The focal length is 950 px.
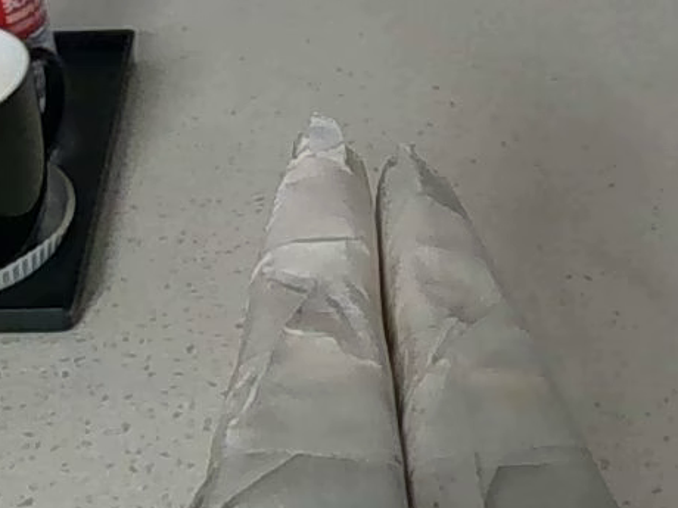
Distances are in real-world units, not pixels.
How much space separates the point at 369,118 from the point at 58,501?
0.27m

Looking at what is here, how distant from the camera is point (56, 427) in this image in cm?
37.1

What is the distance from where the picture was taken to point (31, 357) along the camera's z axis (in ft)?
1.29

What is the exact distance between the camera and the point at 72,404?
1.242ft

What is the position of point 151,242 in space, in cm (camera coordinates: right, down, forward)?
(-9.0, -0.6, 44.3)

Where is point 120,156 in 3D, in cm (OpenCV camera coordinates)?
(-11.7, -5.1, 49.4)

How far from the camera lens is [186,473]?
1.174 feet

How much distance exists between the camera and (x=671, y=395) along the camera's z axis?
0.39 m

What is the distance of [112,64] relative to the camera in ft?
1.82

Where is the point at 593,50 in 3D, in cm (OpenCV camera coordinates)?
(15.1, -12.2, 57.7)

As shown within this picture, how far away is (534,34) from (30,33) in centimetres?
30.0

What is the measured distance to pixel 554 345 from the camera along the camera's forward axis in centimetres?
40.9

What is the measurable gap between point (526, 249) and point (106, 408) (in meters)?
0.21

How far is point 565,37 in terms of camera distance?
23.11 inches

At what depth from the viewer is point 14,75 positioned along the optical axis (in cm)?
40.4

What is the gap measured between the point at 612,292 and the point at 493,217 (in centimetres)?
6.8
